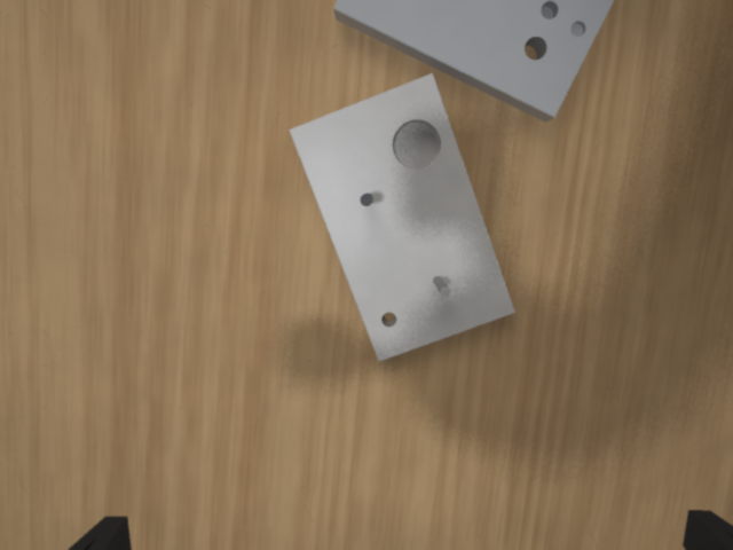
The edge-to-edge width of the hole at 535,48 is 1.1 cm.
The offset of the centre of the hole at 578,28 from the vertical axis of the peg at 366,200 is 12.6 cm.
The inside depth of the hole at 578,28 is 0.4 cm.
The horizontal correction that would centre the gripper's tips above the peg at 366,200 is 6.2 cm.
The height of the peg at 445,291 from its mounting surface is 3.1 cm.
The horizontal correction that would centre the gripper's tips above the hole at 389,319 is 0.1 cm.
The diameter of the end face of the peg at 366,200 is 0.5 cm.
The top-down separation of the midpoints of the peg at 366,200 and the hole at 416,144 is 3.6 cm.
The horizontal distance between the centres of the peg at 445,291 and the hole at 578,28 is 13.5 cm.
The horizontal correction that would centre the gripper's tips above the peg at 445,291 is 3.3 cm.
